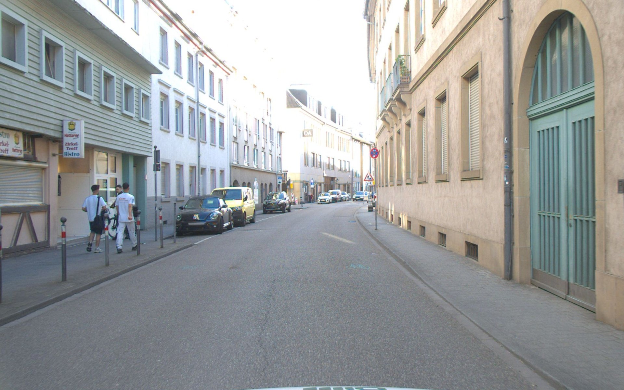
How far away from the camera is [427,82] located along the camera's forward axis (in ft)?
52.8

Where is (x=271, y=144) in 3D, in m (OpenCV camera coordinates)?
(-4.63, -4.65, 53.82)

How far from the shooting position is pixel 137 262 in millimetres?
11527

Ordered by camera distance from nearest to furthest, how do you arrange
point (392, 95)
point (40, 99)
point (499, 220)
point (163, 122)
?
point (499, 220)
point (40, 99)
point (392, 95)
point (163, 122)

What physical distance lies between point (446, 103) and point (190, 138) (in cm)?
1769

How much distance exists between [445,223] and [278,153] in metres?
44.2

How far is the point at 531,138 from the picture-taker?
28.9 feet

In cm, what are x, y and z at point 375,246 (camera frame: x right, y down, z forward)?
(169, 151, 1513)

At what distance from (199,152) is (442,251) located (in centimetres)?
2052

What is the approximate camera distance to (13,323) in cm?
657

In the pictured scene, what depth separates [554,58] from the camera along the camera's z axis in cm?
802

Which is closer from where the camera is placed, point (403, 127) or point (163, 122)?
point (403, 127)

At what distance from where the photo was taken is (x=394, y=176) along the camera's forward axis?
956 inches

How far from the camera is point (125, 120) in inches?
759

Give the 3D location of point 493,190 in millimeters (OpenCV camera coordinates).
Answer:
(3345, -30, 9978)

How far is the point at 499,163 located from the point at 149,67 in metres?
16.0

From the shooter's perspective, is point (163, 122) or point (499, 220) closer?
point (499, 220)

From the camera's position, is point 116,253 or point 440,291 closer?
point 440,291

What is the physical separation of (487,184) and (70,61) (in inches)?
464

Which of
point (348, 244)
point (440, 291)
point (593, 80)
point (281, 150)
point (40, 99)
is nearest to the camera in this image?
point (593, 80)

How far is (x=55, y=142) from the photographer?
14434mm

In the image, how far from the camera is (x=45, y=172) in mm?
14176

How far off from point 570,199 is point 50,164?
12.8m
